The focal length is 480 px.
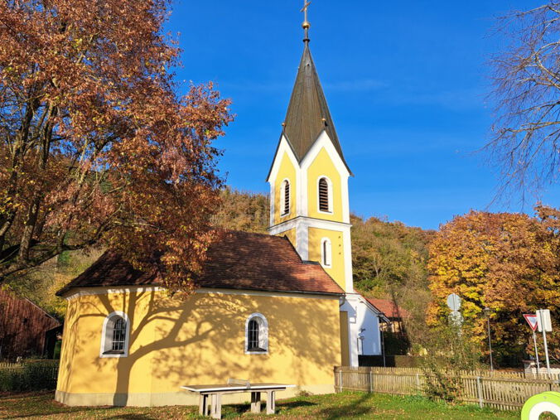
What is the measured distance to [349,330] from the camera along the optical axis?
24176mm

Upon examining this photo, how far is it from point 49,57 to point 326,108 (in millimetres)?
21096

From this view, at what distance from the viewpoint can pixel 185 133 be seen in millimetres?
11686

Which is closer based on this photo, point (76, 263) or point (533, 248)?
point (533, 248)

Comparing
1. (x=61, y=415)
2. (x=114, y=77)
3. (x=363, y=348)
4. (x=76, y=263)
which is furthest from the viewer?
(x=76, y=263)

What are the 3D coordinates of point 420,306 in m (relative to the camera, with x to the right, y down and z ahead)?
(13.27, 9.16, 44.71)

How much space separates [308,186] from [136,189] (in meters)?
15.3

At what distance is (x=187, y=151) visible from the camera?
11.9 meters

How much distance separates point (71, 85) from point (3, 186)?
2.84m

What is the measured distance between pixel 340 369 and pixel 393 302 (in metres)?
31.3

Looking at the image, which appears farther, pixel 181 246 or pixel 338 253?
pixel 338 253

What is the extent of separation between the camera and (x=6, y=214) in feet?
42.0

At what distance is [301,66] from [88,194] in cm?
2202

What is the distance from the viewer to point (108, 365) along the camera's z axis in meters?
17.0

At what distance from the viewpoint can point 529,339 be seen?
1204 inches

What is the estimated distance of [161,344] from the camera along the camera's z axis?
17236 mm

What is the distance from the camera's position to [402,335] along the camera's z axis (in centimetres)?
4553

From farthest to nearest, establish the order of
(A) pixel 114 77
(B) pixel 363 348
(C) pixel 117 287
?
(B) pixel 363 348, (C) pixel 117 287, (A) pixel 114 77

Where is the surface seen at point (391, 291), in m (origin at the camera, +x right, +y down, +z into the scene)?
(12.56, 9.14, 53.39)

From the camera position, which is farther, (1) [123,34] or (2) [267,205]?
(2) [267,205]

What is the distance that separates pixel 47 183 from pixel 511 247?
30.6 metres

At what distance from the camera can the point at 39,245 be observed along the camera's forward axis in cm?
1339

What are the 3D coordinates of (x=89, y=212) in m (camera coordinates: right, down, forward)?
(-4.49, 0.06, 11.41)
